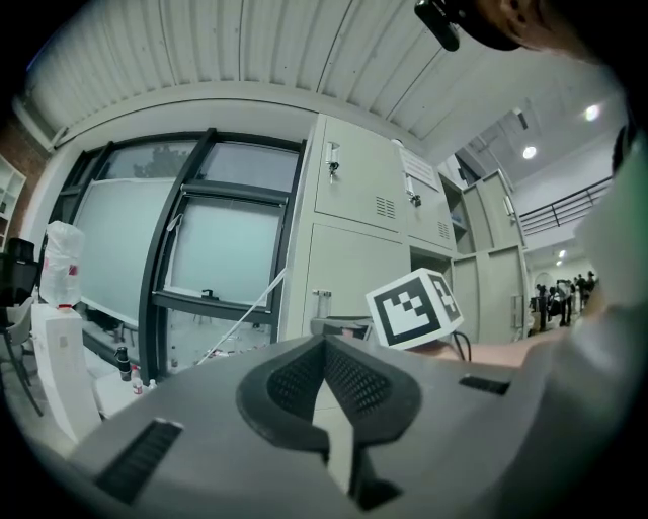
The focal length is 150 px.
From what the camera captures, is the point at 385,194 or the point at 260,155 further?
the point at 260,155

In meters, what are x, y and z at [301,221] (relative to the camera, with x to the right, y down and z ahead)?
(-0.049, -0.087, 0.336)

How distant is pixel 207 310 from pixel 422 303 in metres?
1.12

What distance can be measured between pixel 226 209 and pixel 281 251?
1.821 ft

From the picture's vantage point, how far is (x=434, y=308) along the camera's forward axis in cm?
11.3

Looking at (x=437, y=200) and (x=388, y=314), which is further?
(x=437, y=200)

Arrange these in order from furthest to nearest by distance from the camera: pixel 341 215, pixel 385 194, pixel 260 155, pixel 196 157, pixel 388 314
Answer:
1. pixel 260 155
2. pixel 196 157
3. pixel 385 194
4. pixel 341 215
5. pixel 388 314

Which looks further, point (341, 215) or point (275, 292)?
point (275, 292)

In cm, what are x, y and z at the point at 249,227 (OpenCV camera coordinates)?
(-53.6, -23.8, 104.6)

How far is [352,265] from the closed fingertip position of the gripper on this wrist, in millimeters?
253

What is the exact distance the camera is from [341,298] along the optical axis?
328 mm

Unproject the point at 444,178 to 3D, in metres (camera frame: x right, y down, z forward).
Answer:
(0.639, -0.426, 0.624)

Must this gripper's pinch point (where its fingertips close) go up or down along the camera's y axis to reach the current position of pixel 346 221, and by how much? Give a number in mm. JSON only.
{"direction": "up", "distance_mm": 149}

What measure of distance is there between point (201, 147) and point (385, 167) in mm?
1534

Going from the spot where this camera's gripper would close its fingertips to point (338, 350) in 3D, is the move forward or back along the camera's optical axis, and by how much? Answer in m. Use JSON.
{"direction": "back", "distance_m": 0.021}

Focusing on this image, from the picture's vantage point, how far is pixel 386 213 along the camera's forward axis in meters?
0.42

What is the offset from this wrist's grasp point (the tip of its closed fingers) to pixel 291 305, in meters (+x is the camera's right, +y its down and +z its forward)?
(-0.071, 0.037, 0.184)

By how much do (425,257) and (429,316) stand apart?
1.909ft

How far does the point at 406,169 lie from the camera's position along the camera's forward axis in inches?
19.74

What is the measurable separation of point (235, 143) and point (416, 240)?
175.9 centimetres

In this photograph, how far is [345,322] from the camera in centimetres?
19.0

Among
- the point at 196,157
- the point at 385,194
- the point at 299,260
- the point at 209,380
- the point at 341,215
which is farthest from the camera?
the point at 196,157

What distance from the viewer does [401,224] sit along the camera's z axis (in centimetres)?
42.7

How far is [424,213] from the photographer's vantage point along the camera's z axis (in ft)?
1.56

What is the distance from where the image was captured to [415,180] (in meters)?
0.51

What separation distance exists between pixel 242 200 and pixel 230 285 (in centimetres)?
63.2

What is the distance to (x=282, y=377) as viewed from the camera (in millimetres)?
63
